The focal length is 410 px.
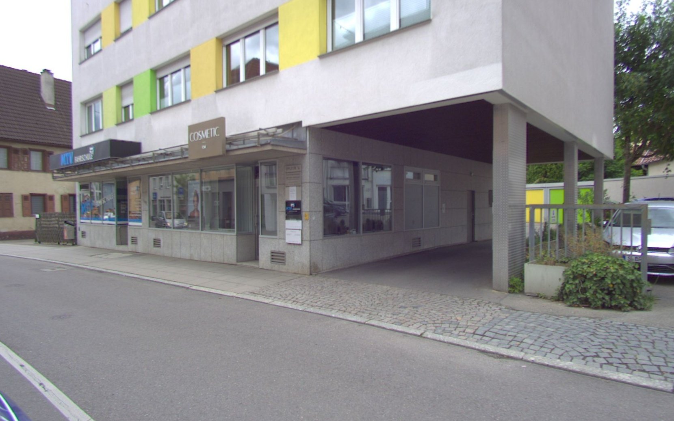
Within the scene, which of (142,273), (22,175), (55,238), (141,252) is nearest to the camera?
(142,273)

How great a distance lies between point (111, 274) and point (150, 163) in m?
3.13

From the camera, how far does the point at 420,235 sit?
12357mm

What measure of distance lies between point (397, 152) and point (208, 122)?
5112mm

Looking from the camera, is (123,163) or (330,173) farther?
(123,163)

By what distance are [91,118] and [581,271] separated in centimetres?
1918

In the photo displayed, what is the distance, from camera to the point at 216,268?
9606 millimetres

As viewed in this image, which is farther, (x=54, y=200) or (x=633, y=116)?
(x=54, y=200)

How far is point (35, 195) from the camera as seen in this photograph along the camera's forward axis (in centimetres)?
2532

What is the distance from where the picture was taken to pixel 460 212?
14.6 m

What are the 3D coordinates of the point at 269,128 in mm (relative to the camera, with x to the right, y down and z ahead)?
(-1346, -1596, 8112)

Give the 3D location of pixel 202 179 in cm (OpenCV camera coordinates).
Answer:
(-385, -87, 1156)

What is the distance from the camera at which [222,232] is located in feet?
35.4

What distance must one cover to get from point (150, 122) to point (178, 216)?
123 inches

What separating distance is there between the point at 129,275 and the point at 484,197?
42.7 feet

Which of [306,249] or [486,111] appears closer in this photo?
[486,111]

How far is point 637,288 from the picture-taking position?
562cm

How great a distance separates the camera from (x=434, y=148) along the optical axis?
12685 mm

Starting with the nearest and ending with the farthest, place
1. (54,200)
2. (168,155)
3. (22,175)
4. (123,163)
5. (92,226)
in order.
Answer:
1. (168,155)
2. (123,163)
3. (92,226)
4. (22,175)
5. (54,200)

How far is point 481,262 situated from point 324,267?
3794mm

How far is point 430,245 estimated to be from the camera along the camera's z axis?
1284 cm

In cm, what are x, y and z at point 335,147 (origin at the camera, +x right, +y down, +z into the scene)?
(-3, -141, 932)

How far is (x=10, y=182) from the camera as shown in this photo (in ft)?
78.6
